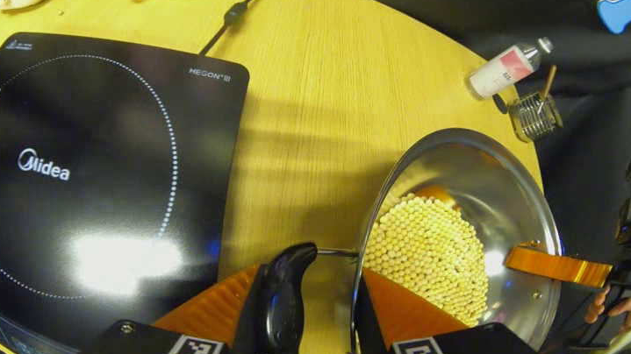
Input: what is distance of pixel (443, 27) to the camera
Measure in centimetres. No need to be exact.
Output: ~45 cm.
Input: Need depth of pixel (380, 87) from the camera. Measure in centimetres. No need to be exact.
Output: ~35 cm.
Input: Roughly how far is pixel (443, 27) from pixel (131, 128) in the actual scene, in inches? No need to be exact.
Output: ~23 in.
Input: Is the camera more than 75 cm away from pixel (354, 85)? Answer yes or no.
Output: No.
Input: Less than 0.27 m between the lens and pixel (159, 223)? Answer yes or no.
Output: Yes.
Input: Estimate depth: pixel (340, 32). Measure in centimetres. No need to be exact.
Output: ~35 cm.
